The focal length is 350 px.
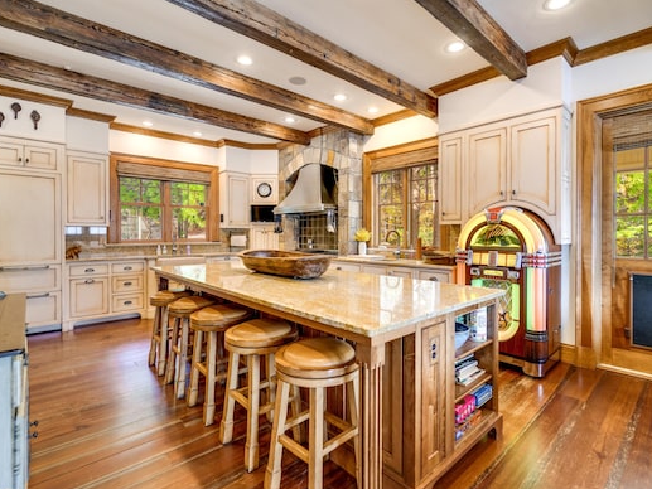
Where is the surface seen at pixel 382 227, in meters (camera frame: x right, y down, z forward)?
(0.86, -0.25, 5.09)

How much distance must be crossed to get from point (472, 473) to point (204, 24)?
3576 millimetres

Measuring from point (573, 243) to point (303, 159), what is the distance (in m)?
4.19

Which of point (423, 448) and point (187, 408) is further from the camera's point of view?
point (187, 408)

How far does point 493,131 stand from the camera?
3398 millimetres

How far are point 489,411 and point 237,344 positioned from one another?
1.52 meters

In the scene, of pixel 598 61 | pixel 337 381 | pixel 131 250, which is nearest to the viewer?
pixel 337 381

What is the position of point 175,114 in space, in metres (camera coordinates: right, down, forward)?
(-1.85, -1.63, 4.45)

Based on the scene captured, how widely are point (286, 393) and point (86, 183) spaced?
4.69m

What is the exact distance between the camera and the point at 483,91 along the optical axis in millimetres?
3517

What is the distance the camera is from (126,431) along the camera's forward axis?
7.20 ft

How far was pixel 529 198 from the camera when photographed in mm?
3135

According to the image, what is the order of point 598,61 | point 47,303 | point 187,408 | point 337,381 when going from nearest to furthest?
point 337,381
point 187,408
point 598,61
point 47,303

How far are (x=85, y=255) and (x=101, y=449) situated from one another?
12.6ft

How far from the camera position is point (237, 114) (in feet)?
16.4

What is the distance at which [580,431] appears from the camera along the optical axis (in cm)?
204

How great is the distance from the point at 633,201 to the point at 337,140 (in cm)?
370

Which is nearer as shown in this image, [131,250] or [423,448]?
[423,448]

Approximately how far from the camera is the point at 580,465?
174cm

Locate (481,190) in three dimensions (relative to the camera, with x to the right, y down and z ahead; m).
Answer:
(1.61, -0.55, 3.50)

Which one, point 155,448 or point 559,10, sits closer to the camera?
point 155,448

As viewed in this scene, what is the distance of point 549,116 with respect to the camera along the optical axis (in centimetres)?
303

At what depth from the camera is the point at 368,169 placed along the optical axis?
16.8 ft
